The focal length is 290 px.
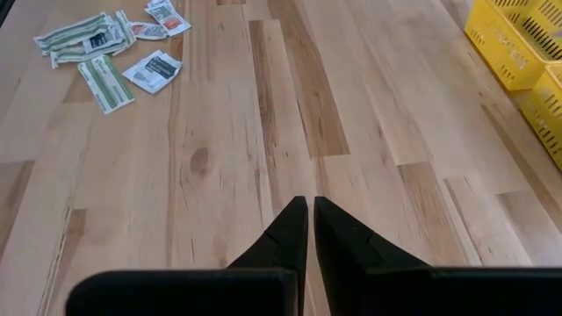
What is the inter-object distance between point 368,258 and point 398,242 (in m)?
0.21

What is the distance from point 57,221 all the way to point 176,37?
0.25 m

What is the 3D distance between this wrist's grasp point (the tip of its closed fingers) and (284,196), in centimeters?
15.9

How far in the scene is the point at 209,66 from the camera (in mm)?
347

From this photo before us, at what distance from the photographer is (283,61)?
359 millimetres

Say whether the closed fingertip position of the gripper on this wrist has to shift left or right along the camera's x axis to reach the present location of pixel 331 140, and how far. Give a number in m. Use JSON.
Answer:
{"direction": "right", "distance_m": 0.037}

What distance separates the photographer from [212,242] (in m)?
0.24

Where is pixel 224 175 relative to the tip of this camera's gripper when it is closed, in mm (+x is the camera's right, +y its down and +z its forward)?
(-70, -1, 165)

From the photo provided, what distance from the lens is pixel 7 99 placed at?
301 mm

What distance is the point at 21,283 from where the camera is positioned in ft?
0.71

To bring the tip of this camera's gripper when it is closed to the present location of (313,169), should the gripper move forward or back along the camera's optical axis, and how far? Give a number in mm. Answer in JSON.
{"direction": "forward", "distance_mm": 174}

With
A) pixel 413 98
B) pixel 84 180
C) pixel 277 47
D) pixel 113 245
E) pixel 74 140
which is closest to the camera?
pixel 113 245

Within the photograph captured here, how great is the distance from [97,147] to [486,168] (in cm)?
39.9

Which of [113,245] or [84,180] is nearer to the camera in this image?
[113,245]

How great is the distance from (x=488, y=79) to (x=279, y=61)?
10.71 inches

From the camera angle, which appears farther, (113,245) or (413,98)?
(413,98)

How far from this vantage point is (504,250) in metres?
0.25

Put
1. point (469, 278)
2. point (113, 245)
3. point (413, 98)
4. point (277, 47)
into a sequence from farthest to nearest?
point (277, 47) → point (413, 98) → point (113, 245) → point (469, 278)

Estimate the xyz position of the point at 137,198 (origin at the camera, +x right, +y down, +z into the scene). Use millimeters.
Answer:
(-135, 38, 256)

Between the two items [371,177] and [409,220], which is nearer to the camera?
[409,220]

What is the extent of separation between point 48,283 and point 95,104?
0.18 meters

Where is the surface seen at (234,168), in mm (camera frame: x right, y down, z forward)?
(-51, 11, 278)

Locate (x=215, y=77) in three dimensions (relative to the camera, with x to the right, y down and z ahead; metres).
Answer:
(-0.084, -0.095, 0.338)

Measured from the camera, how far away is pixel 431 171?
0.29m

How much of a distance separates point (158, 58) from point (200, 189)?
18.5cm

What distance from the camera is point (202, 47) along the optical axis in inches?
14.27

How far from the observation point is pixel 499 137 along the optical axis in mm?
318
